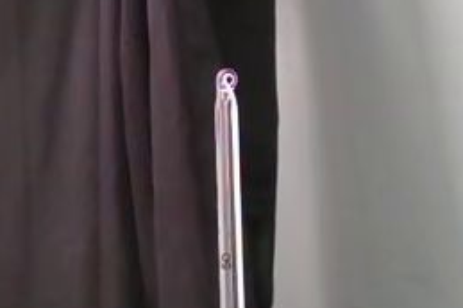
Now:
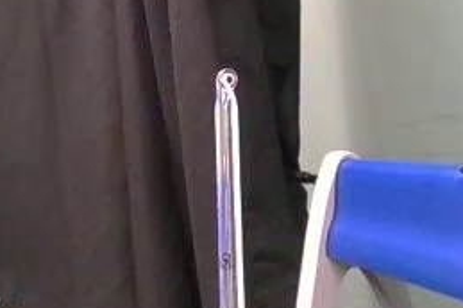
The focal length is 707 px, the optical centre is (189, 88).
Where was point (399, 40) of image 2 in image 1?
[371, 199]
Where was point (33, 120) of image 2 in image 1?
[8, 261]
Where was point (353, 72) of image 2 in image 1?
[326, 226]
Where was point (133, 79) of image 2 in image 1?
[113, 228]
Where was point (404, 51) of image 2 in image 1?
[377, 210]
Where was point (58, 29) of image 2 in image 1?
[40, 171]
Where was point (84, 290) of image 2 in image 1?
out of view
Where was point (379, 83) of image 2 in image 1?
[352, 239]
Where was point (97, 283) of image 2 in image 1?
out of view
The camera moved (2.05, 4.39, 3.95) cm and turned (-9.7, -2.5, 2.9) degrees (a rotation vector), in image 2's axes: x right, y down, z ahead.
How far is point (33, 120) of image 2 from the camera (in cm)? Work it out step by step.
Match in image 1: (8, 261)
Lens distortion: small
With the camera's turn undone = (8, 261) rotated by (9.7, 2.5, -2.9) degrees = (51, 145)
Shift in y = 145 − 120 = 25 px
Pixels from centre = 145 − 88 = 57 px
Depth = (focal length × move down − pixels from centre × move ahead) / shift = (707 × 4.39 − 57 × 3.95) / 25 = (3103.73 − 225.15) / 25 = 2878.58 / 25 = 115.1 cm
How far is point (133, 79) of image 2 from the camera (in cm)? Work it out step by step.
Match in image 1: (113, 228)
Lens distortion: small
With the camera's turn undone = (113, 228) rotated by (9.7, 2.5, -2.9) degrees = (149, 109)
Shift in y = 109 − 79 = 30 px
Pixels from centre = 109 − 88 = 21 px
Depth = (focal length × move down − pixels from centre × move ahead) / shift = (707 × 4.39 − 21 × 3.95) / 30 = (3103.73 − 82.95) / 30 = 3020.78 / 30 = 100.7 cm
